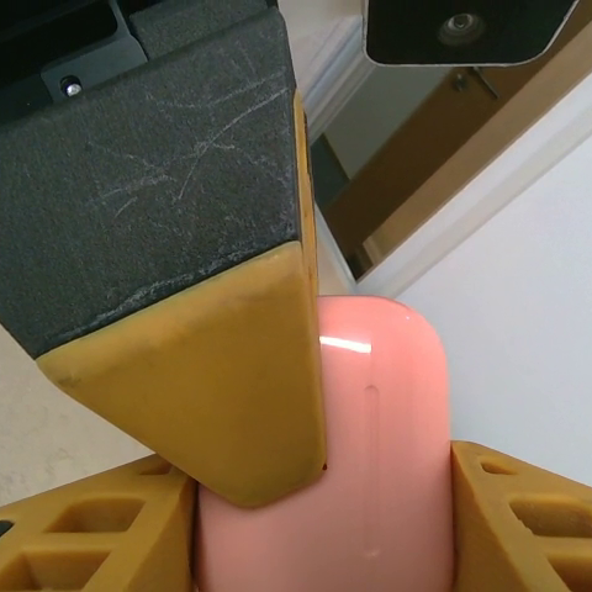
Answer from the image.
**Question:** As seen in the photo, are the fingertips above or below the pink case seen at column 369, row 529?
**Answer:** In the photo, the fingertips are above the pink case seen at column 369, row 529.

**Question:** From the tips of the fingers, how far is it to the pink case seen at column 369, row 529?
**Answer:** 1.8 cm, roughly.

